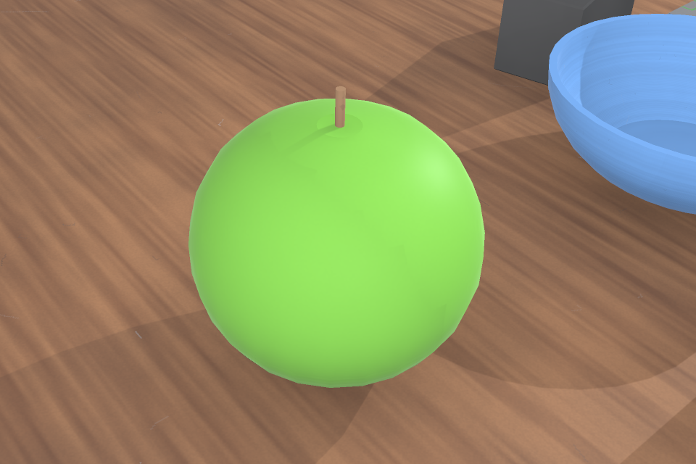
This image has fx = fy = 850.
Measured from the camera, the point at (x=214, y=279) is 210 millimeters away.
Measured from the camera, the point at (x=562, y=42) is 332 millimeters away.
Measured from the camera, the point at (x=387, y=299) is 199 millimeters away.
Measured from the camera, the point at (x=228, y=283) is 207 millimeters away.
Measured from the camera, the point at (x=344, y=328) is 201 millimeters away.
Measured from the camera, the point at (x=681, y=210) is 295 millimeters away.
The actual distance between the point at (x=562, y=42) and the point at (x=259, y=111) is close to 127 millimeters.
